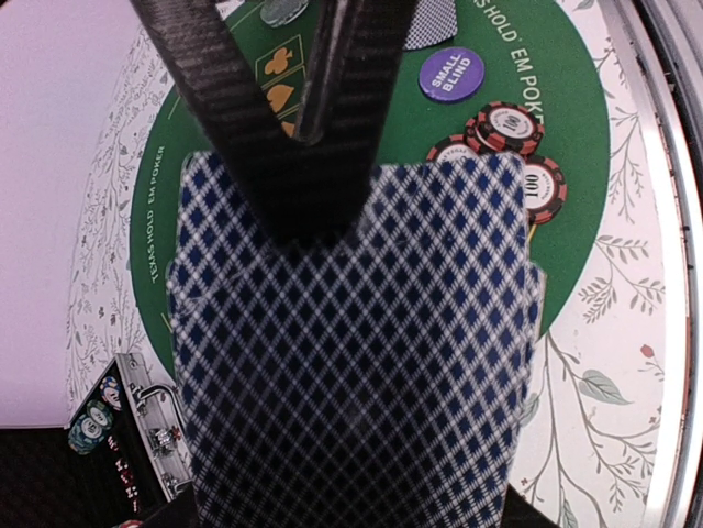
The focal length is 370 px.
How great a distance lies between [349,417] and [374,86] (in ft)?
0.180

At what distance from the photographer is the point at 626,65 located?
17.3cm

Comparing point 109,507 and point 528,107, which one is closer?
point 528,107

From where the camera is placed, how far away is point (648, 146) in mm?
164

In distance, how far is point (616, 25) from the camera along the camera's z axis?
17.7 centimetres

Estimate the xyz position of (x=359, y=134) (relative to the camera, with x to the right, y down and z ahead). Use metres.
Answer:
(0.002, -0.020, 0.058)

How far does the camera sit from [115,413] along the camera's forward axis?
1.127 ft

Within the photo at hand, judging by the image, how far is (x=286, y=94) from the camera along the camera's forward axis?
30.4 centimetres

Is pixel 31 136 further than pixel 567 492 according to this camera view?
Yes

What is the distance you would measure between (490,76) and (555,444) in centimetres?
22.9

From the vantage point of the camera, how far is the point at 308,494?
0.058m

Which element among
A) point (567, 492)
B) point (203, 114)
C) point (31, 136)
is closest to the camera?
point (203, 114)

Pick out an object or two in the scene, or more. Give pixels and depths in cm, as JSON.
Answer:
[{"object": "purple small-blind button", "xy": [450, 75], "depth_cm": 22.7}]

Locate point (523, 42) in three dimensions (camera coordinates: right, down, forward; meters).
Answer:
(0.120, -0.148, 0.209)

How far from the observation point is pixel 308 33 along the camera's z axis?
306 millimetres

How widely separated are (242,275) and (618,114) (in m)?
0.232

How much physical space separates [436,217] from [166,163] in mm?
402

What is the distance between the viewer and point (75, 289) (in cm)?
47.2
